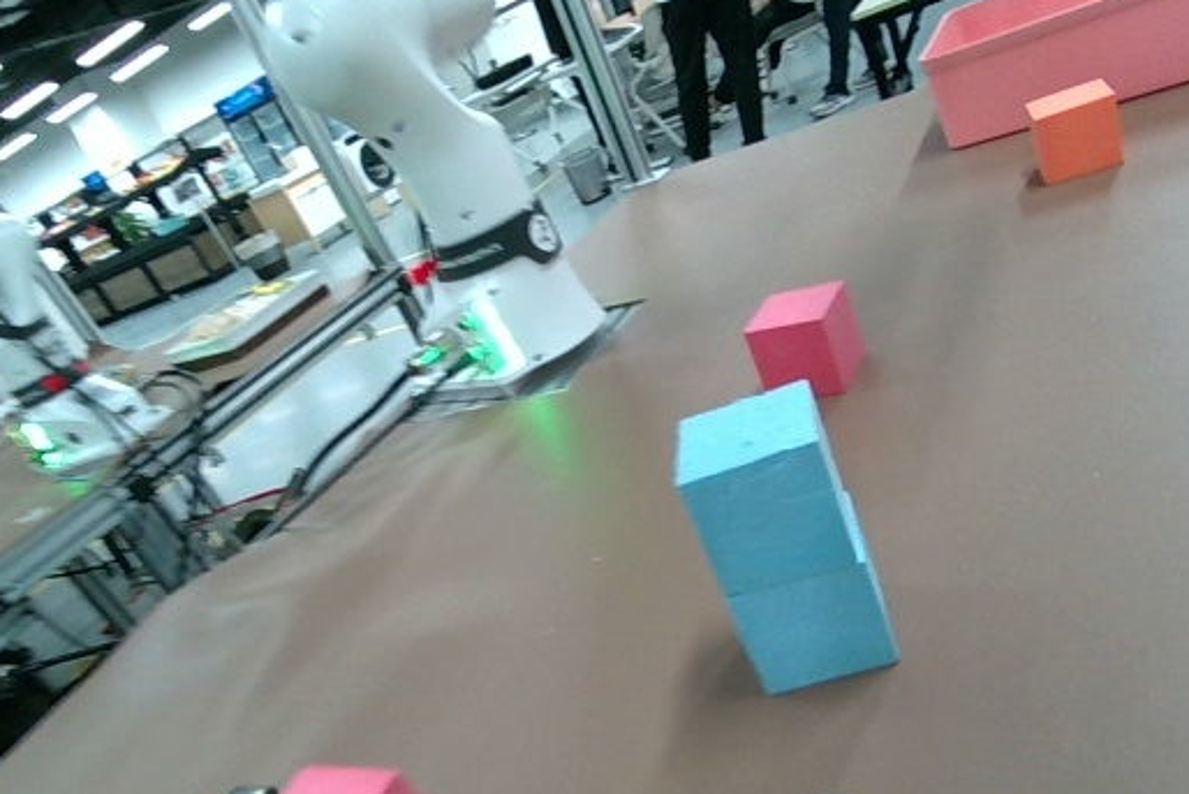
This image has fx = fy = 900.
Assuming the resting blue block at 757,473 stays put, should the red block at 803,334 be carried down or up in the picture to reach it?
Options: down | up
Answer: down
Against the orange block at 1076,123, is the resting blue block at 757,473 positioned right or left in this shot?
Options: right | left
Answer: left
If the gripper picked up the resting blue block at 757,473, would it bring it closer to the camera or farther from the camera to place it at the red block at 803,334?
Options: closer | farther
Answer: farther
If the robot picked up the orange block at 1076,123 and carried it to the resting blue block at 757,473, would that object end up farther from the camera or closer to it than where it started?
Options: closer | farther
Answer: closer
Is the width of the resting blue block at 757,473 greater than 3 cm?
Options: No | Yes
Answer: Yes
is the orange block at 1076,123 left or right of the red block at 803,334 in this picture?
Options: right | left
Answer: right
